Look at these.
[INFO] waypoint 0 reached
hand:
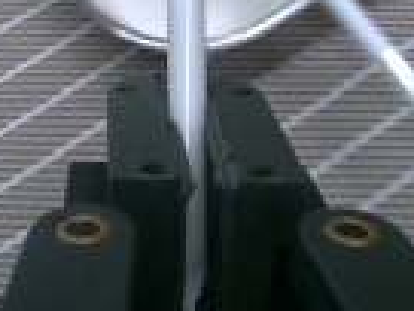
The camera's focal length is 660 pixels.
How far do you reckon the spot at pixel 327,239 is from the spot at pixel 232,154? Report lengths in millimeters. ~17 mm
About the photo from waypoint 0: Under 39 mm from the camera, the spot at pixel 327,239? no
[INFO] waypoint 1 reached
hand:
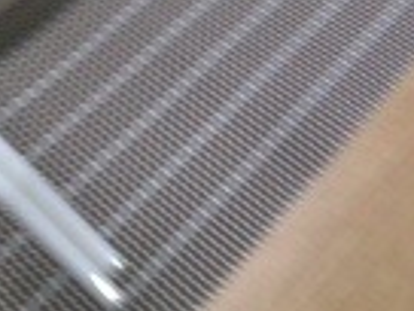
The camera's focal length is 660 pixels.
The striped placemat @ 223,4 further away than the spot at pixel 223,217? yes
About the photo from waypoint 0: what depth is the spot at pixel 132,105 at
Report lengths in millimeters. ~100 mm
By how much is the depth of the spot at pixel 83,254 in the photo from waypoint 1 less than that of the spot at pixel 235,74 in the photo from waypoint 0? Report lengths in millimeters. 40 mm
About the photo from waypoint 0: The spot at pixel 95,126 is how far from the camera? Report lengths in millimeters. ~159 mm
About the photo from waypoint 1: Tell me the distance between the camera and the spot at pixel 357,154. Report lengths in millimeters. ~157 mm
